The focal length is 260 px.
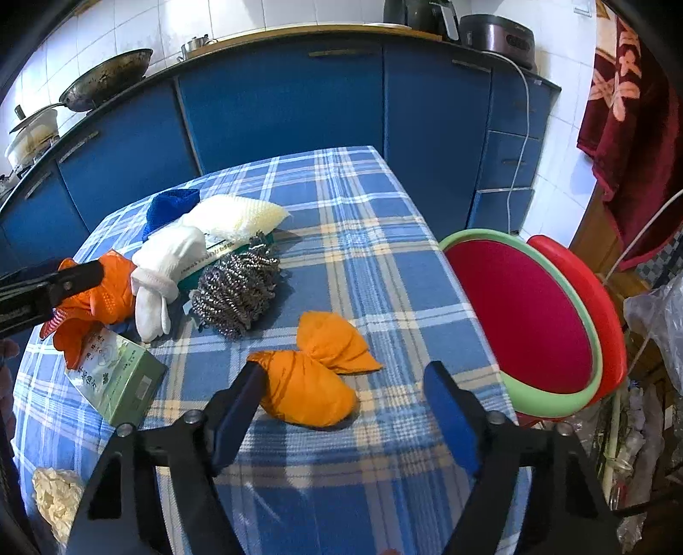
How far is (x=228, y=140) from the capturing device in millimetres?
469

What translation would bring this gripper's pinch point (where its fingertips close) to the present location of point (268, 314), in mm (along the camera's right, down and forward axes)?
(-50, -24, 40)

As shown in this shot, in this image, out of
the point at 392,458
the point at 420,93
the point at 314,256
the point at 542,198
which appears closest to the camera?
the point at 392,458

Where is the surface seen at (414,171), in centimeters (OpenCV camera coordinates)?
(21.0, -36.5, 68.5)

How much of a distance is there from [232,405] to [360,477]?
7.1 centimetres

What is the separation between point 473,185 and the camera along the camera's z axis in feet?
2.570

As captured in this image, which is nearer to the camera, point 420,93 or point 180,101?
point 180,101

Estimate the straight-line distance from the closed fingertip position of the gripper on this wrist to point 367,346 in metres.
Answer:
0.021

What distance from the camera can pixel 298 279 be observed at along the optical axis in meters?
0.188

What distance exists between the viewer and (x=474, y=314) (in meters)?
0.159

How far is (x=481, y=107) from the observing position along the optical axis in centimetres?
55.9

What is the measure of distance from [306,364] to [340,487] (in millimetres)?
64

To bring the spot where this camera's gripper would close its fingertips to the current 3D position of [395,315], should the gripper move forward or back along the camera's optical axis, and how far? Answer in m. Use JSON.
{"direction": "forward", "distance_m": 0.033}

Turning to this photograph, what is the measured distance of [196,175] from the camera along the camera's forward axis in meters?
0.500

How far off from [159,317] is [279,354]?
98 mm

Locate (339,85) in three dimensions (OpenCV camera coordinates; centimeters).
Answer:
(-0.6, -47.6, 45.0)

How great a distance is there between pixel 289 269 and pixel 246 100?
481 millimetres

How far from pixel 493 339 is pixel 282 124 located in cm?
61.0

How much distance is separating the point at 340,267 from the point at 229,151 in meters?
0.496

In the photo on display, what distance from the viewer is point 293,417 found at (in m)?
0.111

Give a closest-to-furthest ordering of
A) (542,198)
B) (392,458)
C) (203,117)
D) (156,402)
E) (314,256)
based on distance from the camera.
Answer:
(392,458), (156,402), (314,256), (203,117), (542,198)

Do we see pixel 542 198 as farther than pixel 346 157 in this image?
Yes

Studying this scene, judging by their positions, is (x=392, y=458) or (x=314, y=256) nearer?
(x=392, y=458)

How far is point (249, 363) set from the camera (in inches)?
4.37

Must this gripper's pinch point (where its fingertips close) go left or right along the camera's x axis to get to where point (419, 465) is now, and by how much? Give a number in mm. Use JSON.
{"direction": "right", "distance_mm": 36}

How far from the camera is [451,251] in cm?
29.0

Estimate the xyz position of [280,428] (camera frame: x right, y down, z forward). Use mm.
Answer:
(-32, 68, 121)
